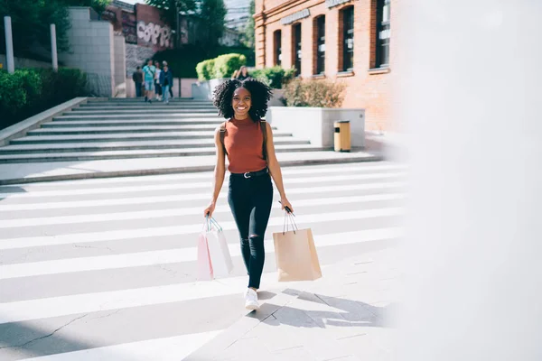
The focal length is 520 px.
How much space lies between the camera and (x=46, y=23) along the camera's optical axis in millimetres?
24516

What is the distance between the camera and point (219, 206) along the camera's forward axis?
836 cm

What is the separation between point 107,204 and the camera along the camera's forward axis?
847cm

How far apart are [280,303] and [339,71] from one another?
18913 mm

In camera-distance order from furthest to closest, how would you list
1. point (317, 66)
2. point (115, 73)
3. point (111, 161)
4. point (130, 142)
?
1. point (115, 73)
2. point (317, 66)
3. point (130, 142)
4. point (111, 161)

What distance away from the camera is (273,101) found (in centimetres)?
2042

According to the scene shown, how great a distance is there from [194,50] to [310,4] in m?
29.9

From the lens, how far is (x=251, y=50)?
5406cm

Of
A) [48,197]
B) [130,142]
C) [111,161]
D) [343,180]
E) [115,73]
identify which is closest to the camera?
[48,197]

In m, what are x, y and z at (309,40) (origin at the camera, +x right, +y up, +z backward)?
(1.78, 6.52, -24.14)

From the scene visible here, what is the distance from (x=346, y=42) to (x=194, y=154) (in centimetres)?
1016

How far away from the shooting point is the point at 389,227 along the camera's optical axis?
6895 mm

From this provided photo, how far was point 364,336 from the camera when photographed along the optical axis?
3373mm

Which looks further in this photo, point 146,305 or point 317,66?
point 317,66

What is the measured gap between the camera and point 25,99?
1738 centimetres

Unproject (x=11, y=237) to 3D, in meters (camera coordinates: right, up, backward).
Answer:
(-3.21, -0.71, -6.43)

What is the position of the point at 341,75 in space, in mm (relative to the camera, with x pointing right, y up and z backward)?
(2893, 4349, -21484)

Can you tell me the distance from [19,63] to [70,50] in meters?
4.13

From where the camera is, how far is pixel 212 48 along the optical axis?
2067 inches

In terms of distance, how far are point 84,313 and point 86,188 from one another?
638 centimetres

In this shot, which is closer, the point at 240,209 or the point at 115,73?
the point at 240,209

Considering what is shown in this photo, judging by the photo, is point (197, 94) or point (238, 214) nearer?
point (238, 214)

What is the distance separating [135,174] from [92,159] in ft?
8.50
